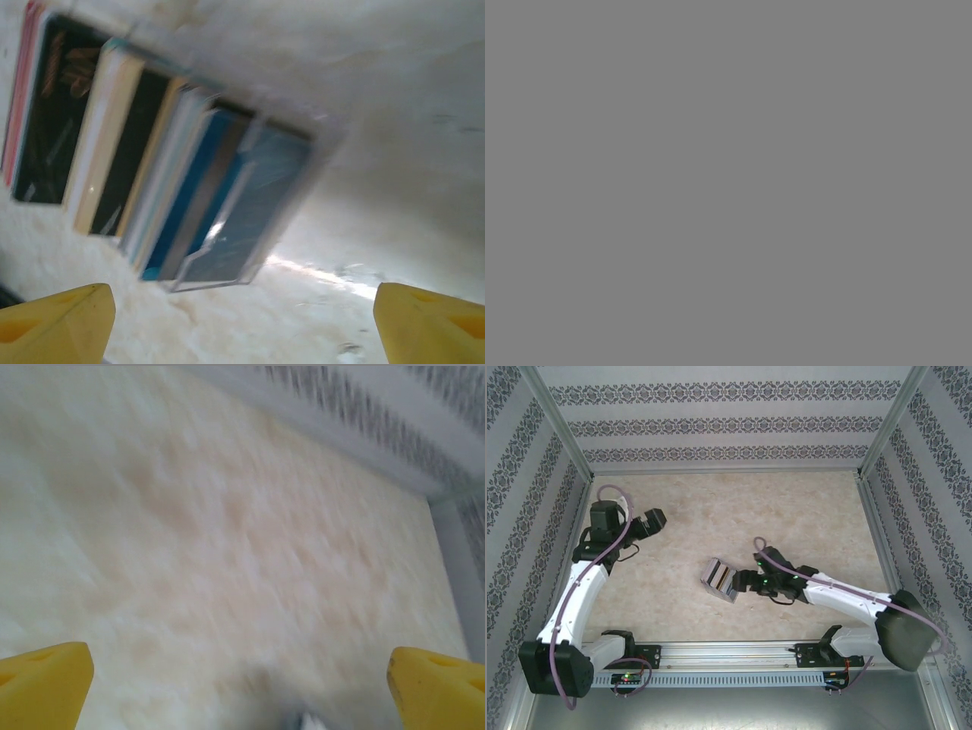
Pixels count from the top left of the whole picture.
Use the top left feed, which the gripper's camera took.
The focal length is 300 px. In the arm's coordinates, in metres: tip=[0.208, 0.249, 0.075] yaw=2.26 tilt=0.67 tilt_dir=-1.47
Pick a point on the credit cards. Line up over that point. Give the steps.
Credit cards: pixel (145, 168)
Spot straight below the gripper: (316, 244)
Offset right in the picture ≈ -0.061 m
Offset up in the picture ≈ 0.039 m
Picture right, in the arm's axes = (cos(yaw), sin(yaw)) = (cos(2.26), sin(2.26)) = (-0.636, 0.772)
Picture up, in the arm's axes = (-sin(yaw), cos(yaw)) = (-0.772, -0.636)
Move = offset right × picture right + offset up × picture up = -0.061 × (-0.636, 0.772) + 0.039 × (-0.772, -0.636) = (0.009, -0.072) m
Target = tip + move = (0.208, 0.249) + (0.009, -0.072) = (0.217, 0.177) m
Length of the move = √(0.009² + (-0.072)²) = 0.073 m
Lined up before the move (within 0.02 m)? 0.073 ≥ 0.02, so no
